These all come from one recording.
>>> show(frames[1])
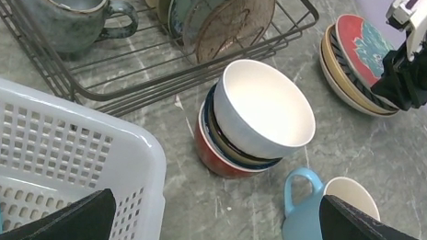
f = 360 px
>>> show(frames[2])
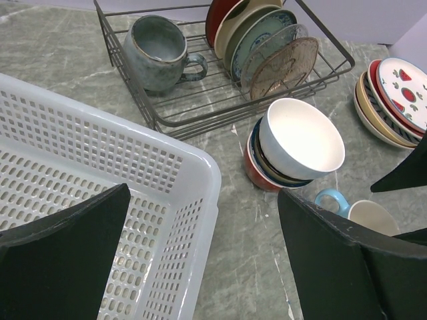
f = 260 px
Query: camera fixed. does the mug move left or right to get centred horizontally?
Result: Left.
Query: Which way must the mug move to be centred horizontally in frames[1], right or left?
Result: Left.
